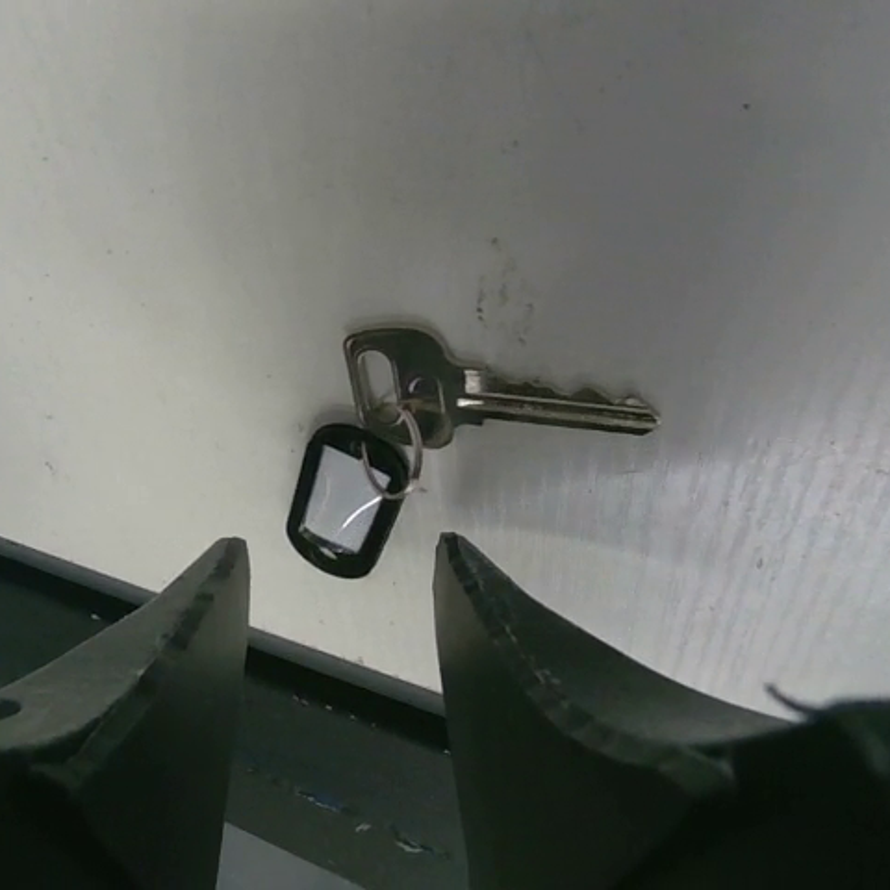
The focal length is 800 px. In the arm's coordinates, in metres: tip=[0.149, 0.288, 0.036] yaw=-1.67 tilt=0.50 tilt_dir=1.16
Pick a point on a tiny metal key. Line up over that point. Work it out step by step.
Tiny metal key: pixel (453, 397)
Spot straight below the gripper: (378, 494)
Error right in the picture ≈ 0.013 m
Error up in the picture ≈ 0.028 m
Picture right, in the arm's axes = (cos(yaw), sin(yaw)) = (cos(-1.67), sin(-1.67)) = (-0.099, -0.995)
Picture up, in the arm's axes = (-sin(yaw), cos(yaw)) = (0.995, -0.099)
Move = error right · picture right + error up · picture up = 0.013 · (-0.099, -0.995) + 0.028 · (0.995, -0.099) = (0.027, -0.016) m
Goal = tip + move = (0.149, 0.288) + (0.027, -0.016) = (0.176, 0.272) m
Length of the move = √(0.027² + (-0.016)²) = 0.031 m
Lined up before the move (within 0.02 m)? 0.031 ≥ 0.02, so no
